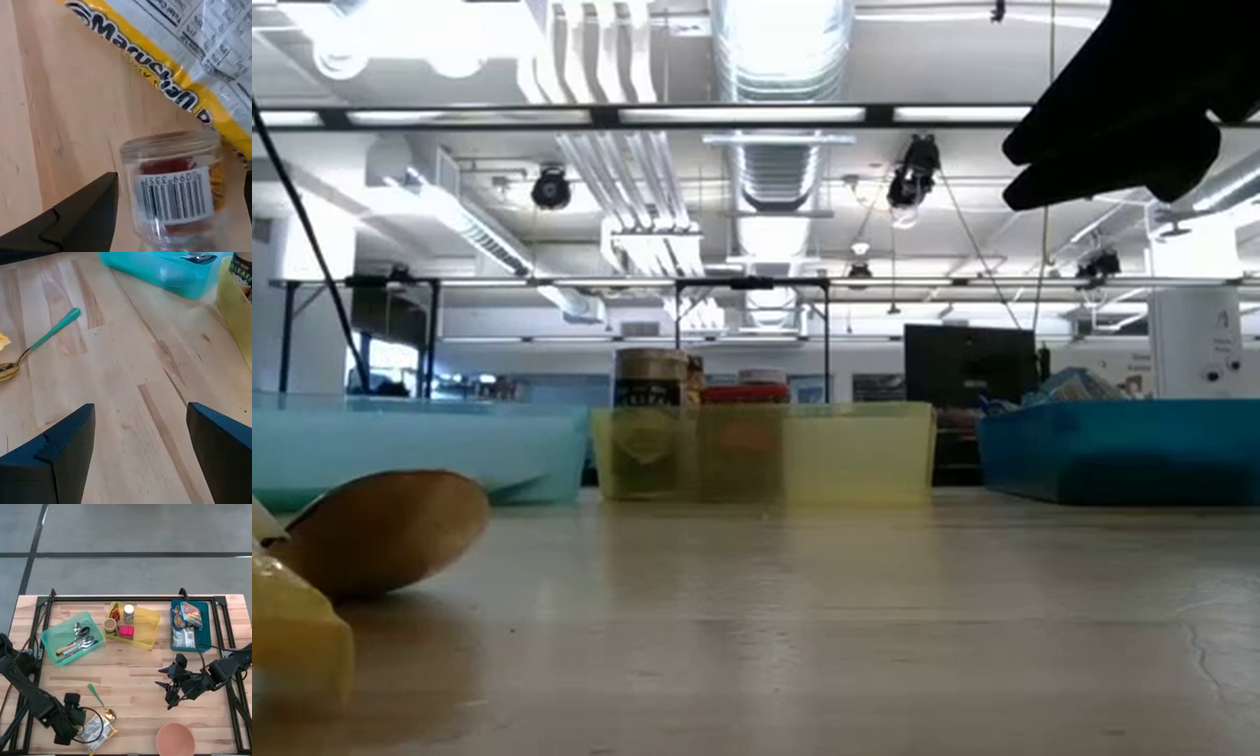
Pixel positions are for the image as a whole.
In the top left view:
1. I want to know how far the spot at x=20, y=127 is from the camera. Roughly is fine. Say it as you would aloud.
Fourteen centimetres.
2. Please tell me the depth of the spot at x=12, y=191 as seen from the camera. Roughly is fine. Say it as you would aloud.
Fourteen centimetres.
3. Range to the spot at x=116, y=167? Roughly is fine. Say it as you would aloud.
Fourteen centimetres.
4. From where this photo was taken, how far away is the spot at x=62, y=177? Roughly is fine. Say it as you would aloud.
Fourteen centimetres.
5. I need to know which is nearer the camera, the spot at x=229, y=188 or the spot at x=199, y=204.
The spot at x=199, y=204.
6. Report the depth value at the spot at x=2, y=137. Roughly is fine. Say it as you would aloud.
Fourteen centimetres.
